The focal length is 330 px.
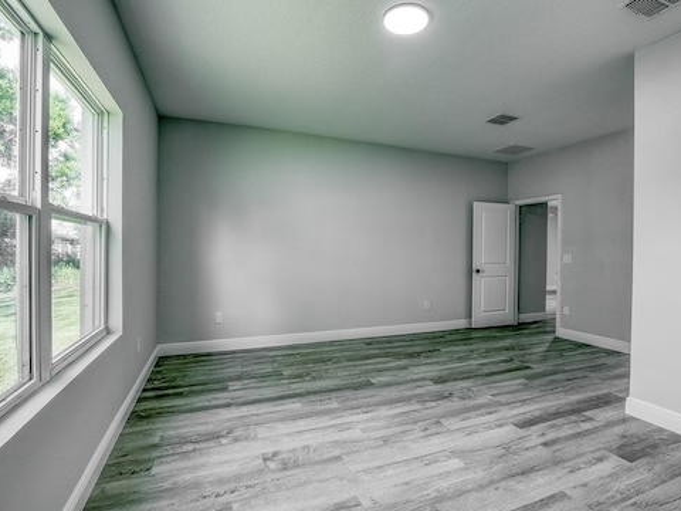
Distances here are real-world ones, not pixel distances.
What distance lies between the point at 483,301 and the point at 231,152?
13.9ft

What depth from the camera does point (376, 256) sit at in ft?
15.3

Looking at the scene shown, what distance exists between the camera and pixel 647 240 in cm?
236

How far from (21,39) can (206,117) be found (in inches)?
99.9

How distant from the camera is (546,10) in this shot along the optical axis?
2044mm

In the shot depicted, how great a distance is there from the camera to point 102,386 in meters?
1.82

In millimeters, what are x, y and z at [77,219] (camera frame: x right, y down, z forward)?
(-1355, -186, 1700)

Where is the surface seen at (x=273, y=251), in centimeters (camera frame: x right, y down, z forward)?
(-84, -4, 412)

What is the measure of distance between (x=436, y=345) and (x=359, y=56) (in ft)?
10.9

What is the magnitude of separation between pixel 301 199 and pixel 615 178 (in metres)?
3.86

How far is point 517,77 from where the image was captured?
2844 mm

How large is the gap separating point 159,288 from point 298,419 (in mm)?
2333

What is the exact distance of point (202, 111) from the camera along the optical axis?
11.7ft

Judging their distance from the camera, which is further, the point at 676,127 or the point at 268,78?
the point at 268,78

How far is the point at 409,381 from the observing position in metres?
3.07

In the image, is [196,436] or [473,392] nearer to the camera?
[196,436]

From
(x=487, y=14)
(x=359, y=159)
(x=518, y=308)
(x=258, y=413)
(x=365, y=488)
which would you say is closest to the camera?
(x=365, y=488)

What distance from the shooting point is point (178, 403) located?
8.46 feet

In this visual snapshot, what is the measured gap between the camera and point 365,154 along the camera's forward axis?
461 centimetres

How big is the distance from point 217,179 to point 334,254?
1.70 meters

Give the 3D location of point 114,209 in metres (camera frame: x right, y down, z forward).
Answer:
(-1.49, -0.30, 2.17)

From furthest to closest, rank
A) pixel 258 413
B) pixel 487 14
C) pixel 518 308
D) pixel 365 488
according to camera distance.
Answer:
pixel 518 308 → pixel 258 413 → pixel 487 14 → pixel 365 488

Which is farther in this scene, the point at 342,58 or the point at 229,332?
the point at 229,332
